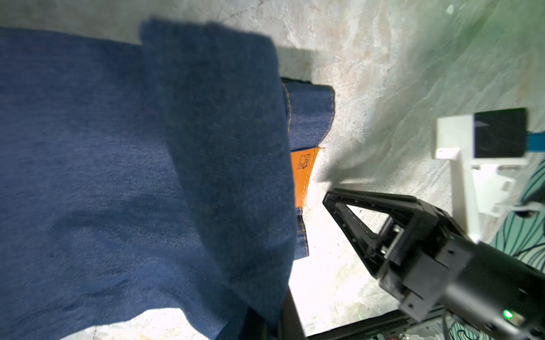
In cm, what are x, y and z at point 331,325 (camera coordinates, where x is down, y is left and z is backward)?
(25.9, -11.6, -35.0)

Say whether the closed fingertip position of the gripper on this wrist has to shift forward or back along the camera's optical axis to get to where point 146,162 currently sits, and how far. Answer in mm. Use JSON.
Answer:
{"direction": "forward", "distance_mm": 38}

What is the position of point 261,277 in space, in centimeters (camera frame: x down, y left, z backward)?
(4.3, 0.3, -8.6)

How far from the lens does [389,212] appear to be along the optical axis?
6.35 inches

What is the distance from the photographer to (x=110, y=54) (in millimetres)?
121

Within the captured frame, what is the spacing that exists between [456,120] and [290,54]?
0.135 metres

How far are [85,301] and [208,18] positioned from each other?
0.232 m

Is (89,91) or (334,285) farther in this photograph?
(334,285)

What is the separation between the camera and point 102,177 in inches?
5.07

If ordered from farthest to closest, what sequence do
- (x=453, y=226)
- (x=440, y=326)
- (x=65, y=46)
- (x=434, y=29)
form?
(x=440, y=326)
(x=434, y=29)
(x=453, y=226)
(x=65, y=46)

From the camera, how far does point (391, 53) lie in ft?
0.603

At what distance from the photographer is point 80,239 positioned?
138 mm

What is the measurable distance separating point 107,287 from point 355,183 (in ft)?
0.870

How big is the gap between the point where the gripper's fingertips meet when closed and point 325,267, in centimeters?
21.8

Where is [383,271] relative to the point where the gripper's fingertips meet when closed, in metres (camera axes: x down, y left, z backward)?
(0.023, -0.095, -0.062)

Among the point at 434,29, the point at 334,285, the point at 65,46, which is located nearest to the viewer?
the point at 65,46

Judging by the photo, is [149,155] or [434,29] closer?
[149,155]

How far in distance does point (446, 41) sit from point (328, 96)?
14.6 centimetres

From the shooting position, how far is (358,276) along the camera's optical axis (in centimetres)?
31.3

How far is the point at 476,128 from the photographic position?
135mm

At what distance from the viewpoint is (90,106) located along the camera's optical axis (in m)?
0.119

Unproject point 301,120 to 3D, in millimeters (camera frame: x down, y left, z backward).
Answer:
(-42, -27, -158)

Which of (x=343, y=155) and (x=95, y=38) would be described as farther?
(x=343, y=155)

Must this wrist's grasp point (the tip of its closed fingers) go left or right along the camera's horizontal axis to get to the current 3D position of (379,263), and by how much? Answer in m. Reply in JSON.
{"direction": "right", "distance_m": 0.098}

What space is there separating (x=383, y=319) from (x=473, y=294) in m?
0.347

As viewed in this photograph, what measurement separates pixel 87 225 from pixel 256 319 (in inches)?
5.69

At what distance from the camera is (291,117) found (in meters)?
0.156
